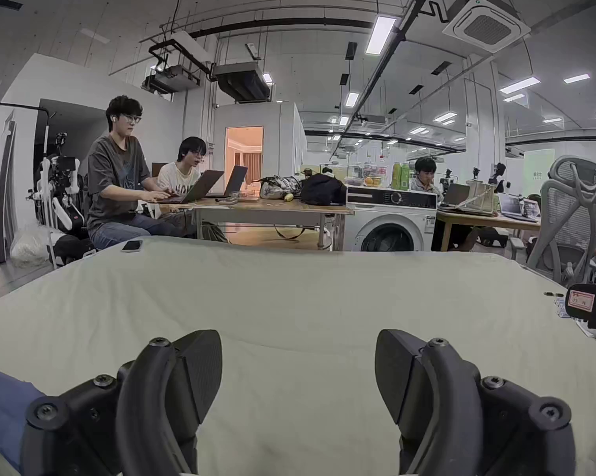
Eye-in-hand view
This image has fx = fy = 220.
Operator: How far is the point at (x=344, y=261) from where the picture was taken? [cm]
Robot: 85 centimetres
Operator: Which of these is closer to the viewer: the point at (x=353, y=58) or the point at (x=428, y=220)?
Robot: the point at (x=428, y=220)
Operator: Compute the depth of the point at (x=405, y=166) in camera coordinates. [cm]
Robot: 117 centimetres
